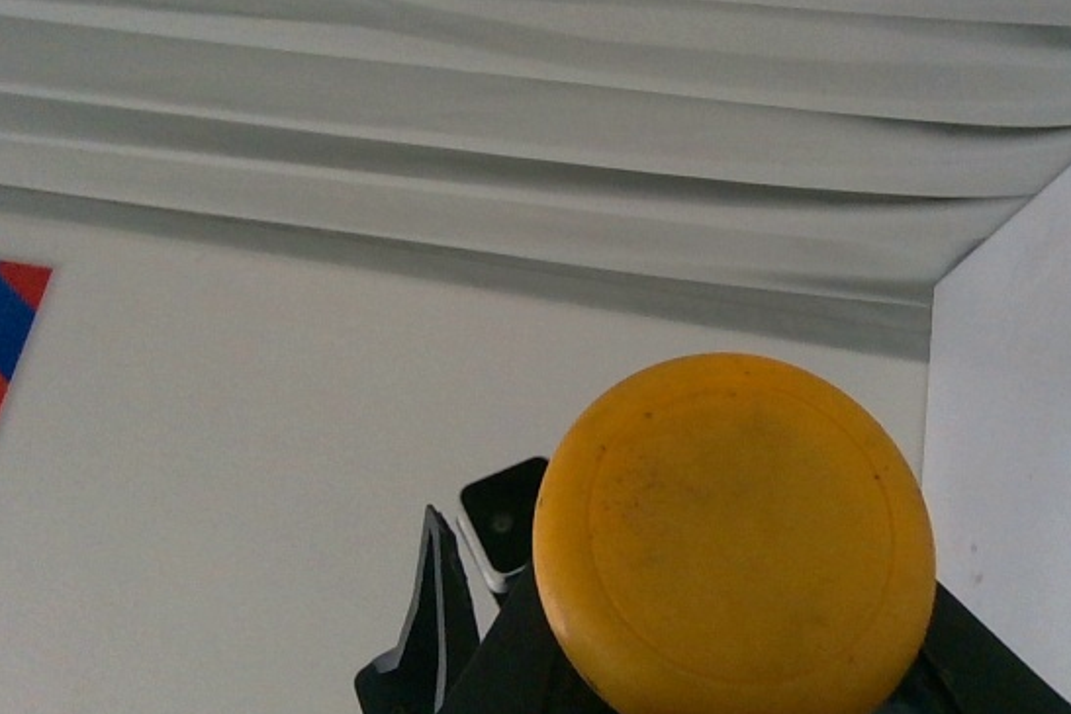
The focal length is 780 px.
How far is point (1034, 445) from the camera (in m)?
0.619
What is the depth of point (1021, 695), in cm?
6.5
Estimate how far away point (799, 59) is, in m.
0.489
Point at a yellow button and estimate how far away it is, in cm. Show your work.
Pixel: (735, 538)
Opposite edges: (535, 554), (932, 554)
Size in the image = 932 - 535 = 397 px
Physical size ≈ 3.5 cm
Depth = focal length × physical size / size in the image = 780 × 3.5 / 397 = 6.9 cm
